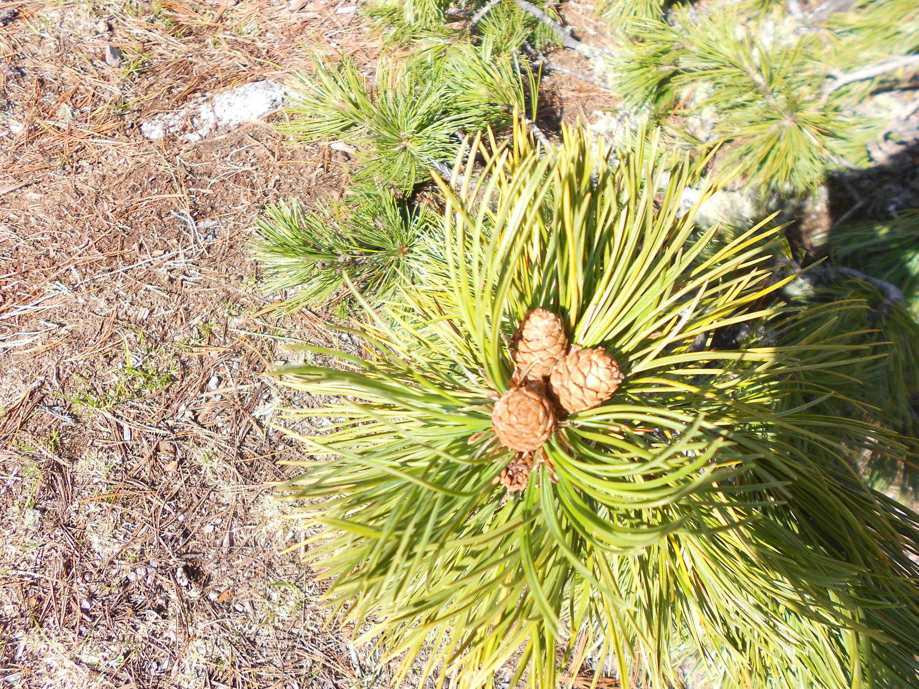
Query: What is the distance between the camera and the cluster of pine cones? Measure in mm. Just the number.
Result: 314
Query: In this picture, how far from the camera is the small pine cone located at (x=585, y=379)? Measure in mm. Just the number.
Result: 292
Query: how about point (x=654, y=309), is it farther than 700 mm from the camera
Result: no
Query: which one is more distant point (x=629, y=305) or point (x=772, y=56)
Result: point (x=772, y=56)
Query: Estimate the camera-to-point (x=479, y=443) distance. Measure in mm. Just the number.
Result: 303
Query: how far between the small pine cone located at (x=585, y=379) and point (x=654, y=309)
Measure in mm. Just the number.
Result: 59
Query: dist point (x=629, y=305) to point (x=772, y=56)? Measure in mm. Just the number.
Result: 287
